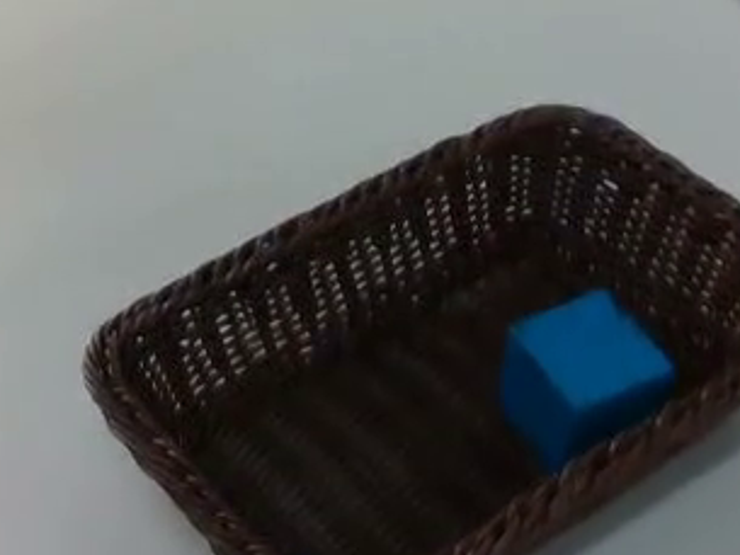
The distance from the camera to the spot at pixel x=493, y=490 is 62.9 centimeters.
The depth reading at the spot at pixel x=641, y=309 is 71.0 centimeters.
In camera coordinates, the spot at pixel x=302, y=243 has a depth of 66.2 centimeters.
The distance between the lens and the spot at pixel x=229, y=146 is 81.8 centimeters.
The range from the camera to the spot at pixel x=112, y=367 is 60.5 centimeters.
